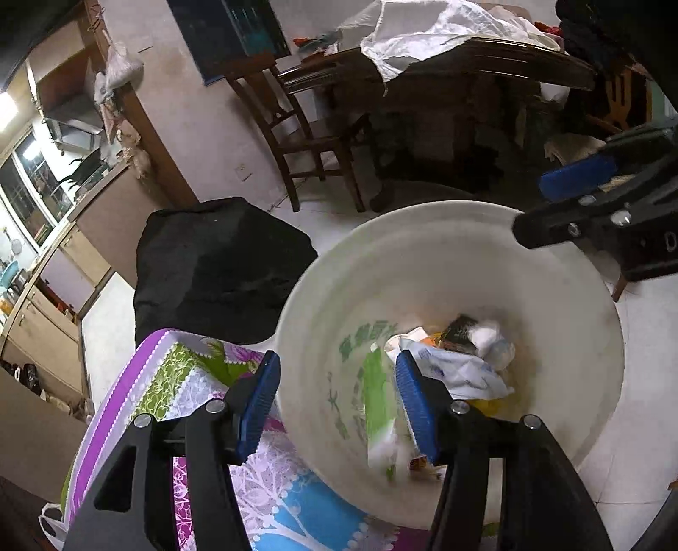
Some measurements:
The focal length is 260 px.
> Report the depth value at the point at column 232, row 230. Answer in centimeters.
96.2 centimeters
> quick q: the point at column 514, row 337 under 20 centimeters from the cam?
No
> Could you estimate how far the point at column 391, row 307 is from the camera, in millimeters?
298 millimeters
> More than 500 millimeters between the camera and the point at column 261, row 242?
Yes
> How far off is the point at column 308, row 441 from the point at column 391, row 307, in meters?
0.193 meters
